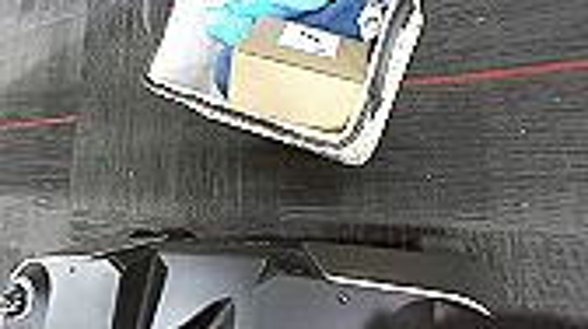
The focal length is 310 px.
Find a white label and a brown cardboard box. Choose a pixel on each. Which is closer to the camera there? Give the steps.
White label: pixel (309, 40), depth ≈ 42.4 cm
Brown cardboard box: pixel (295, 85), depth ≈ 38.2 cm
Compare the depths: 38.2 < 42.4
Closer: brown cardboard box
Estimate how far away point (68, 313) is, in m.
0.40
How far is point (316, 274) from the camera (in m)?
0.30
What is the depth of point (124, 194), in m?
0.75
